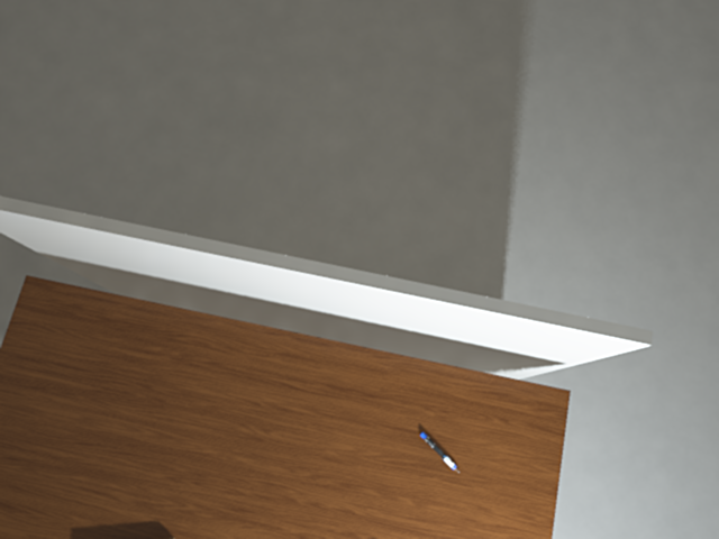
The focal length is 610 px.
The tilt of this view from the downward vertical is 14 deg.
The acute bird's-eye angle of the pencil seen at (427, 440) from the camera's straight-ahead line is 46 deg.
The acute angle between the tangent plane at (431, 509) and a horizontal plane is 0 deg.
